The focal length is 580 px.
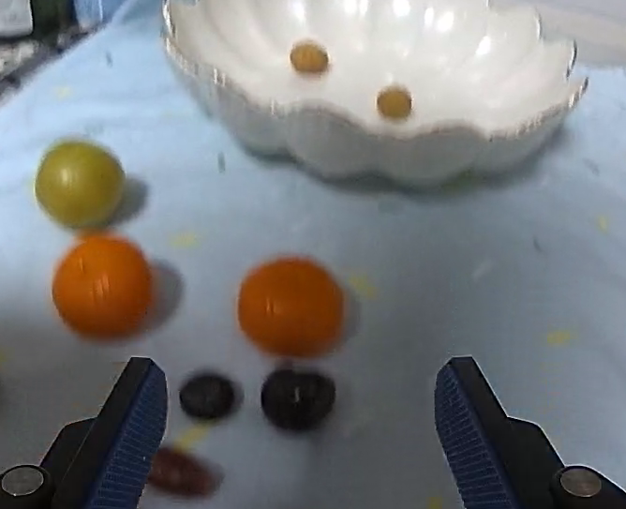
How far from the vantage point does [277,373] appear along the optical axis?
0.713ft

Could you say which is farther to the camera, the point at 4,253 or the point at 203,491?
the point at 4,253

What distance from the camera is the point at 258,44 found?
0.430 m

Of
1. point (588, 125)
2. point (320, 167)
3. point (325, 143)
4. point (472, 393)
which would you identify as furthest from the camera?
point (588, 125)

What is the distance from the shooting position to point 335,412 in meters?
0.226

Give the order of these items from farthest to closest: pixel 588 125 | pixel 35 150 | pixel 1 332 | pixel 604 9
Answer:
pixel 604 9
pixel 588 125
pixel 35 150
pixel 1 332

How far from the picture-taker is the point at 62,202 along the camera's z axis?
0.871ft

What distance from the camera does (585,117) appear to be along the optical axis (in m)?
0.415

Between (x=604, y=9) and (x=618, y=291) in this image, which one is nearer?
(x=618, y=291)

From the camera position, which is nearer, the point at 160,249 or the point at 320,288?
the point at 320,288

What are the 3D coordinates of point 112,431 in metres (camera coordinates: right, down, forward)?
(-0.034, 0.031, 0.093)

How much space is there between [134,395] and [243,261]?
0.593ft

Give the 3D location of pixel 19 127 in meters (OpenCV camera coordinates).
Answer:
(-0.198, -0.083, 0.347)

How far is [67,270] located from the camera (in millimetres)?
229

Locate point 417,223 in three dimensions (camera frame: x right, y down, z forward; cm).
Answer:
(5.7, -1.7, 31.3)

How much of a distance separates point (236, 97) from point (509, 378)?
0.186 m

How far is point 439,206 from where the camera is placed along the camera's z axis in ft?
1.065

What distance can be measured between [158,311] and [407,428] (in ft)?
0.396

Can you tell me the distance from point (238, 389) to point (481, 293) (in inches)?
5.03

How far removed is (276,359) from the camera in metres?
0.242

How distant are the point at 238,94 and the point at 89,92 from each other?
6.79 inches

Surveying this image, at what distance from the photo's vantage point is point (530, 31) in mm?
396

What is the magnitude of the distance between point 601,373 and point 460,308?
76 millimetres
